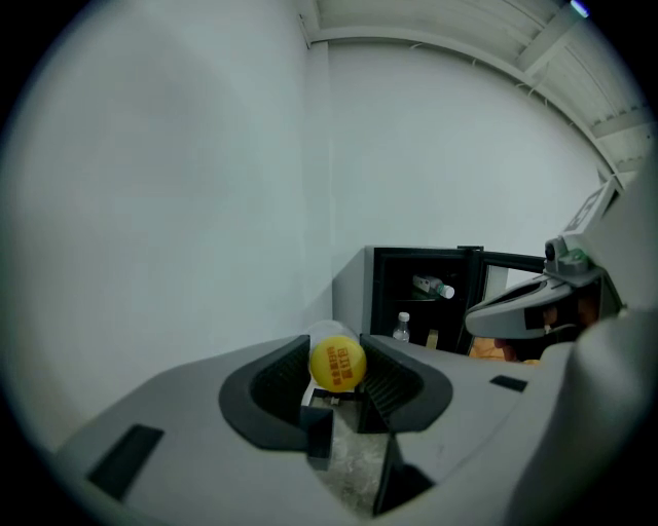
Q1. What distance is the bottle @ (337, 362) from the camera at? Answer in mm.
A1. 87 millimeters

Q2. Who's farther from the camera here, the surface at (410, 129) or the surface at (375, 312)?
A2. the surface at (410, 129)

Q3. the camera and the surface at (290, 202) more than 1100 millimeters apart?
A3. no

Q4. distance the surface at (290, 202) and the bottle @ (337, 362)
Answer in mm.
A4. 657 millimeters

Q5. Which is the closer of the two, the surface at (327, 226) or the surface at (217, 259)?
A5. the surface at (217, 259)

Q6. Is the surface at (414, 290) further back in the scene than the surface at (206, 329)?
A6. yes

